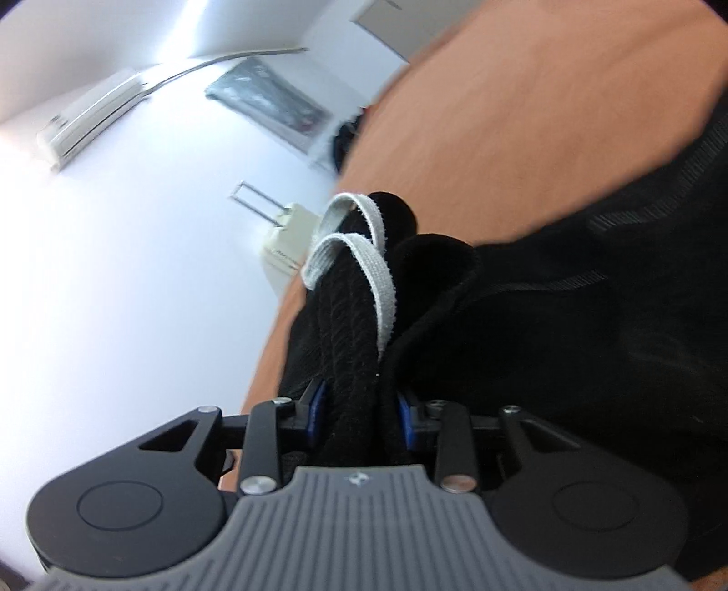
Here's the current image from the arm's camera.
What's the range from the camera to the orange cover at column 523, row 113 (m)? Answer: ~0.34 m
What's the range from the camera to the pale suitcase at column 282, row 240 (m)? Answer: ~1.83 m
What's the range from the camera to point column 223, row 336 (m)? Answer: ~1.60 m
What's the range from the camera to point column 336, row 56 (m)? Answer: ~2.90 m
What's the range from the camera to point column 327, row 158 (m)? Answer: ~2.51 m
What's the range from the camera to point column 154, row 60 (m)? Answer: ~1.77 m
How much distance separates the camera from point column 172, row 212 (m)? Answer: ~1.65 m
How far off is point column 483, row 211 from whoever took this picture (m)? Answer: ~0.32 m
